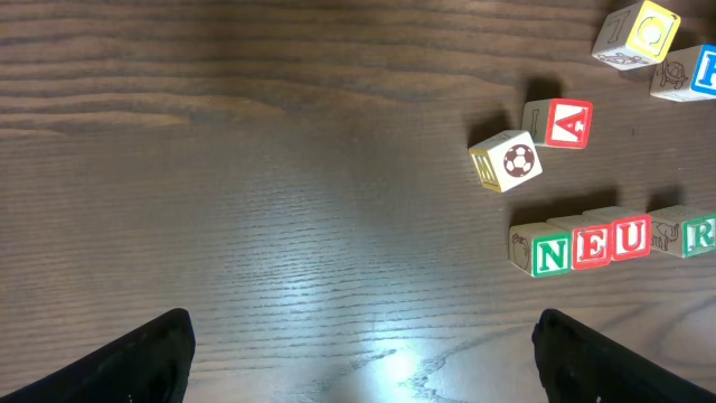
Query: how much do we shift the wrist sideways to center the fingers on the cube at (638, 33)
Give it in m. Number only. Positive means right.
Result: +0.176
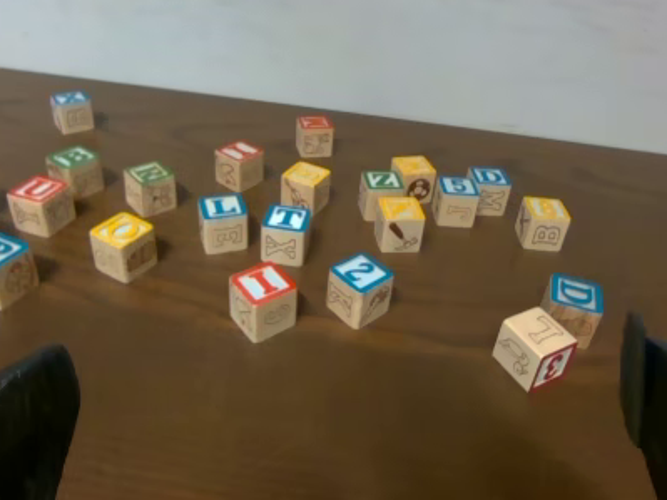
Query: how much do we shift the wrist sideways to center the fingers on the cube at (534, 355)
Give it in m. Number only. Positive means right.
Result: +0.102
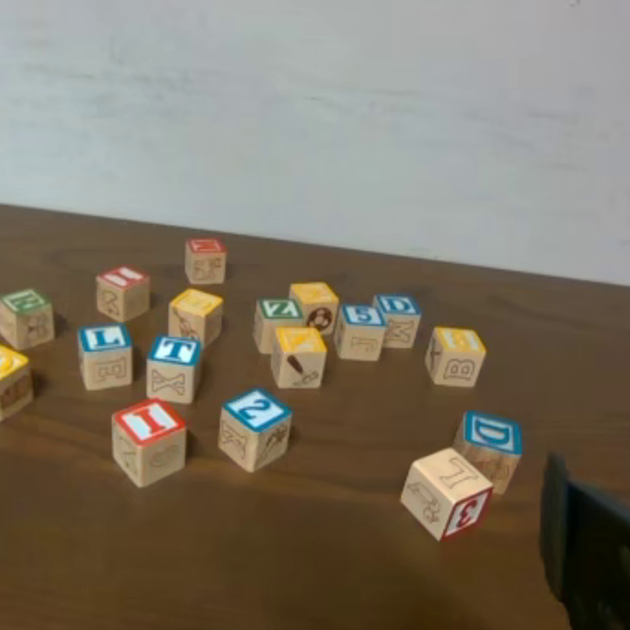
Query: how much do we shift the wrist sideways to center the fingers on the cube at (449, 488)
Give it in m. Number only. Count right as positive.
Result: +0.105
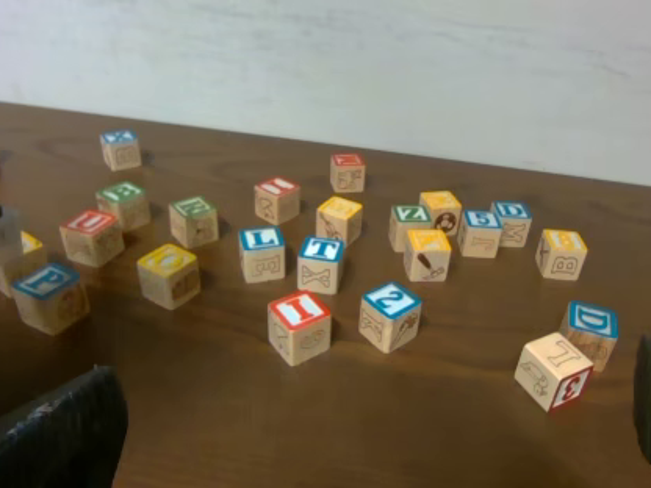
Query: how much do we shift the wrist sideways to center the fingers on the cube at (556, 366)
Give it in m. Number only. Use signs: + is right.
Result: +0.105
